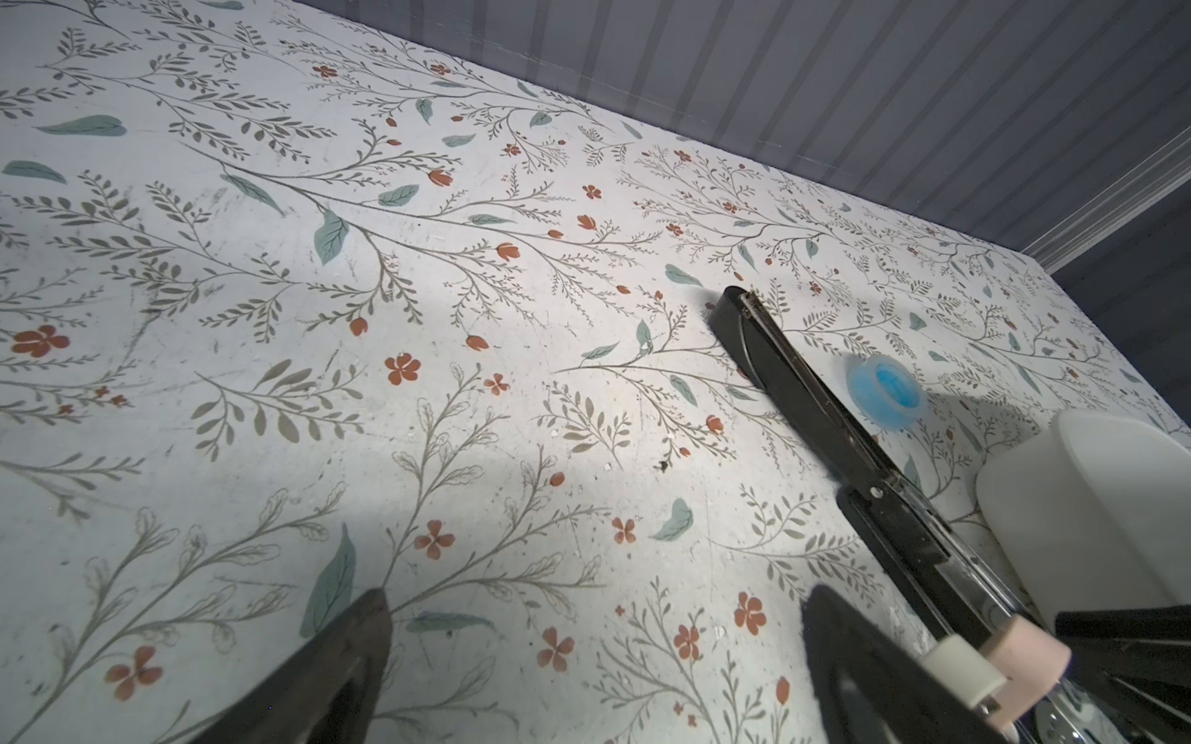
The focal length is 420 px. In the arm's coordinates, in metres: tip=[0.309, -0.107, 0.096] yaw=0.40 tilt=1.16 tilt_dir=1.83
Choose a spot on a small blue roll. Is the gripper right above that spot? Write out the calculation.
Small blue roll: pixel (883, 385)
Where the gripper would land: (524, 659)
Gap right in the picture ~ 0.250 m
Gap up in the picture ~ 0.165 m
Picture right, in the arm's axes = (cos(yaw), sin(yaw)) = (cos(0.40), sin(0.40)) = (0.921, 0.389)
Picture up, in the arm's axes = (-sin(yaw), cos(yaw)) = (-0.389, 0.921)
Move = gap right * picture right + gap up * picture up = 0.250 * (0.921, 0.389) + 0.165 * (-0.389, 0.921) = (0.166, 0.249) m
Goal = tip + move = (0.309, -0.107) + (0.166, 0.249) = (0.475, 0.142) m
Distance to move = sqrt(0.166**2 + 0.249**2) = 0.299 m
Lined up (within 0.02 m)? 0.299 >= 0.02, so no
